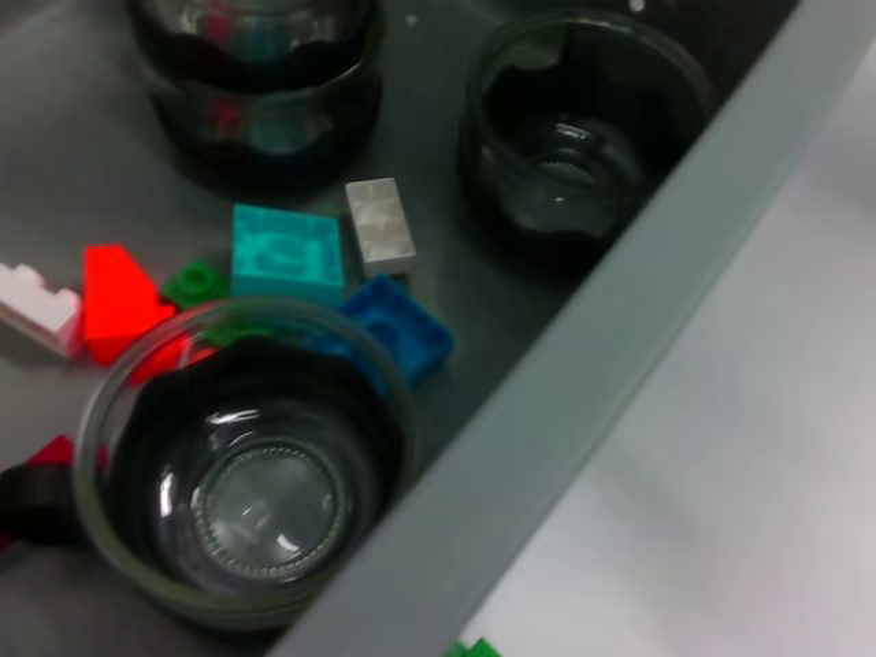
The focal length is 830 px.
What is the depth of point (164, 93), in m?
0.247
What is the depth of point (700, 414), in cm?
25.8
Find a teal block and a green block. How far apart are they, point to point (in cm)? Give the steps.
Teal block: pixel (288, 252), depth ≈ 25.4 cm
Green block: pixel (199, 286), depth ≈ 24.8 cm
Offset in the image plane ≈ 2.7 cm
Depth offset = 25.4 − 24.8 = 0.6 cm
Straight-line distance = √(offset in the image plane² + depth offset²) = √(2.7² + 0.6²) = 2.8 cm
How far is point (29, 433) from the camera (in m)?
0.233
